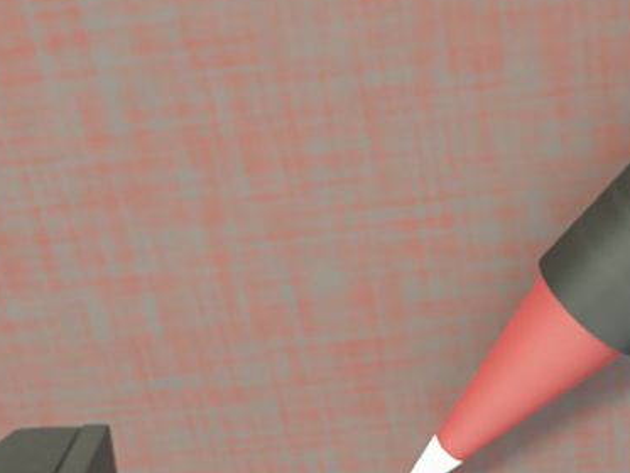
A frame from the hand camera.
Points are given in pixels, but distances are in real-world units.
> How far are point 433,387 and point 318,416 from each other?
19mm
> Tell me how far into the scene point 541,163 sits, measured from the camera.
160mm
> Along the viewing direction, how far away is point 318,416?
183mm
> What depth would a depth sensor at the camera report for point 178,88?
162mm
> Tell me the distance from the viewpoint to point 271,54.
158mm
